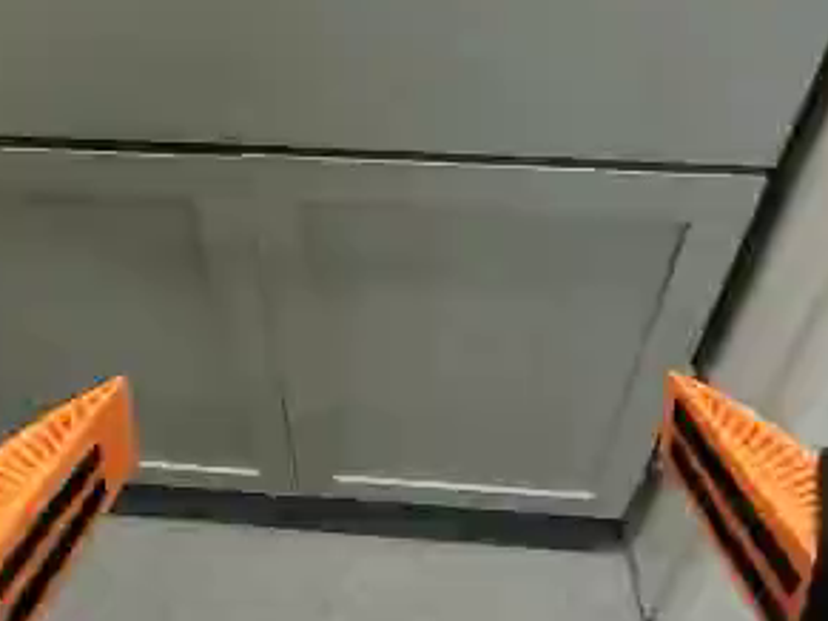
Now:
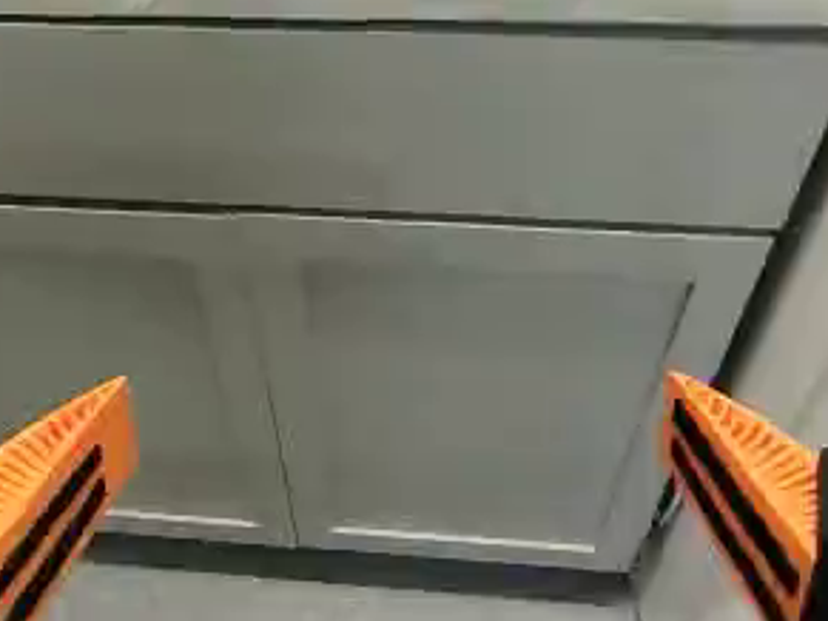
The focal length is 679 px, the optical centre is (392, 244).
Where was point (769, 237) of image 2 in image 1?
[764, 175]
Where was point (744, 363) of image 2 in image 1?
[739, 298]
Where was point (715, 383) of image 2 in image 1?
[710, 327]
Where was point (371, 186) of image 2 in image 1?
[372, 125]
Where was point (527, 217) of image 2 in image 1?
[526, 156]
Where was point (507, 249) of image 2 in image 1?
[507, 189]
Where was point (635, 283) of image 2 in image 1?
[633, 224]
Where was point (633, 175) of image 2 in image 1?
[631, 112]
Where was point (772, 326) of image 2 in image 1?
[767, 267]
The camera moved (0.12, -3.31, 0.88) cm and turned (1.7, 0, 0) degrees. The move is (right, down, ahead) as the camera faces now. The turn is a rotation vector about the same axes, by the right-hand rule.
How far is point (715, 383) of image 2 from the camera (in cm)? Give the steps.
In image 1: (710, 327)
Lens distortion: small
Without the rotation = (710, 327) rotated by (-1.7, 0, 0) degrees = (711, 348)
Parallax in y = 348 - 383 = -35 px
Pixels from centre = 348 - 244 = 104 px
Depth = (focal length * move down - pixels from centre * move ahead) / parallax = (679 * (-3.31) - 104 * 0.88) / (-35) = (-2247.49 - 91.52) / (-35) = -2339.01 / (-35) = 66.8 cm
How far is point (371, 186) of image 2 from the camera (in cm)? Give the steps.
In image 1: (372, 125)
Lens distortion: small
Without the rotation = (372, 125) rotated by (-1.7, 0, 0) degrees = (372, 146)
Parallax in y = 146 - 186 = -40 px
Pixels from centre = 146 - 244 = -98 px
Depth = (focal length * move down - pixels from centre * move ahead) / parallax = (679 * (-3.31) - (-98) * 0.88) / (-40) = (-2247.49 - (-86.24)) / (-40) = -2161.25 / (-40) = 54.0 cm
